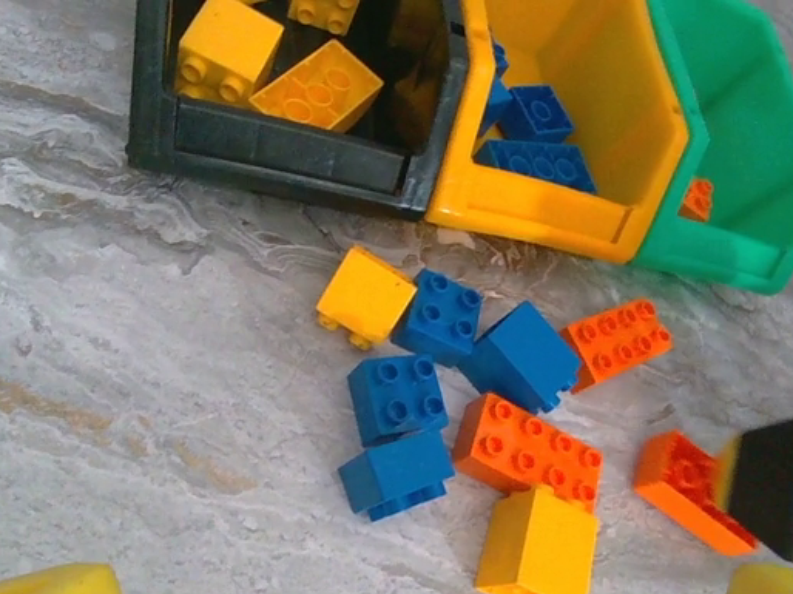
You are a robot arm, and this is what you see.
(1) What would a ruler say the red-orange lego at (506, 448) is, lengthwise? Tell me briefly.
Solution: 6.4 cm.
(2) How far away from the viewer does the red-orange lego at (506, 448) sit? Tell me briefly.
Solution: 24.9 cm or so.
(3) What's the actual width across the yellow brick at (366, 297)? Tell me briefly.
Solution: Approximately 3.0 cm.
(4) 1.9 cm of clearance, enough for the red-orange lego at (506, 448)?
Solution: no
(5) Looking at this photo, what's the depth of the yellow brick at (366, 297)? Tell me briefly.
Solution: The depth is 24.3 cm.
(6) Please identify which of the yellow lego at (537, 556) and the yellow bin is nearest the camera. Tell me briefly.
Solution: The yellow lego, by the look of it.
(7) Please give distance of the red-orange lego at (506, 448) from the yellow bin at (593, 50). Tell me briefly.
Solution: Around 24.3 cm, point to point.
